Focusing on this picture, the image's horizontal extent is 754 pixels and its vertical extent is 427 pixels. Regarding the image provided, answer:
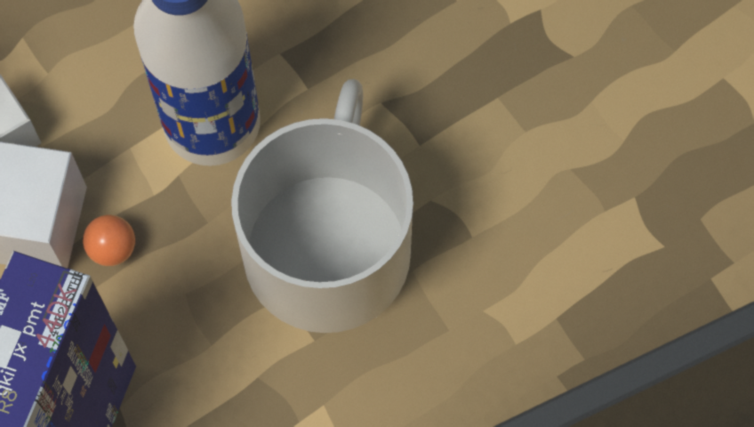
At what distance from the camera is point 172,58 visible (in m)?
0.817

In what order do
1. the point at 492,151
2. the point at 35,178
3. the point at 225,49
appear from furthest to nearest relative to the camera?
the point at 492,151, the point at 35,178, the point at 225,49

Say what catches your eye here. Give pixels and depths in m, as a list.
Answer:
- ball (108,240): 0.890 m

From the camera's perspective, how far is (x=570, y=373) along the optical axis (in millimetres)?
891

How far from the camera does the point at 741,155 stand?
934 millimetres

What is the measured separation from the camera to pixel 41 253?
2.900ft

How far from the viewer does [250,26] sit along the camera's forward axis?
963 mm

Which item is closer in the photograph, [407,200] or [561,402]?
[561,402]

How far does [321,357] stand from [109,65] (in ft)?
0.687

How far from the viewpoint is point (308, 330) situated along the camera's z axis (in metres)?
0.899

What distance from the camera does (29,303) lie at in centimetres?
74.6

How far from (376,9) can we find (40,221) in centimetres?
23.2

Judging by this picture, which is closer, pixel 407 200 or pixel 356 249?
pixel 407 200

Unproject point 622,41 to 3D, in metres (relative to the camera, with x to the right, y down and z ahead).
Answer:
(0.139, -0.098, 0.959)

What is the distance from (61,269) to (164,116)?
16.2cm

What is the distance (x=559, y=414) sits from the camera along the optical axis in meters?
0.409

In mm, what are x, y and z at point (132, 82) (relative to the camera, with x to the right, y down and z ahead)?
(-137, -74, 951)

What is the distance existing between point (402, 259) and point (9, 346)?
8.50 inches
